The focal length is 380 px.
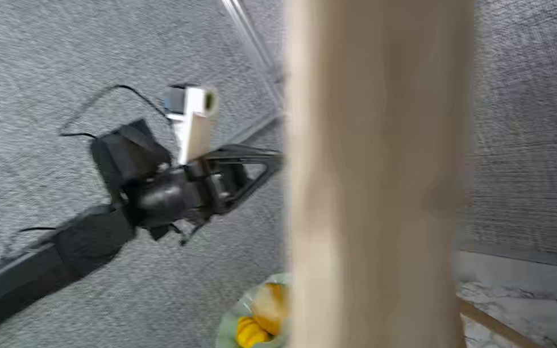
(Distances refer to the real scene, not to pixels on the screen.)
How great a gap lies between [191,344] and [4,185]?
0.495 m

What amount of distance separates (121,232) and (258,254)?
0.558 meters

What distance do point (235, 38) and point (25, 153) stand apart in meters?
0.509

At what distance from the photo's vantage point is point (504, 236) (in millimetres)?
664

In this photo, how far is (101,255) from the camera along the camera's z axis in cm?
46.3

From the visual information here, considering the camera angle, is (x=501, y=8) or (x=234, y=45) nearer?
(x=501, y=8)

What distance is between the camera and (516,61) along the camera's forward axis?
484 mm

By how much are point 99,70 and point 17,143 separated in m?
0.207

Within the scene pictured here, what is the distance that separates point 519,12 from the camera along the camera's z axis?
0.445 metres

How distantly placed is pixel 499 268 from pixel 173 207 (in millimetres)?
586

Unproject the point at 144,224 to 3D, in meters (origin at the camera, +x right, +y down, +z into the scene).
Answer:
(-0.154, 0.054, 0.484)

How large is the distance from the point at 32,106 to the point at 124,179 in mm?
520

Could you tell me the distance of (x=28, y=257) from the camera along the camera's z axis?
1.516 feet

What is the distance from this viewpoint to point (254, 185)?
1.432 feet

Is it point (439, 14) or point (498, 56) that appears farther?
point (498, 56)

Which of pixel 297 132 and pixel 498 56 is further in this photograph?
pixel 498 56

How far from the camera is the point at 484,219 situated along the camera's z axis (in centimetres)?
68.7

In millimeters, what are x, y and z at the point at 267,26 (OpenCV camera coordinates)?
(-21, -343, 946)

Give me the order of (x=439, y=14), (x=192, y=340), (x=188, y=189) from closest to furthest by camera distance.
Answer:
(x=439, y=14)
(x=188, y=189)
(x=192, y=340)

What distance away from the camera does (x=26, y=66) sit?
850mm

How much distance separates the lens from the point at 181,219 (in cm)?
45.4

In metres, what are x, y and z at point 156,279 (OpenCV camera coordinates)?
(-0.264, 0.218, 0.917)

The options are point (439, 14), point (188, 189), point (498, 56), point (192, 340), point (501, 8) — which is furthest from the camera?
point (192, 340)
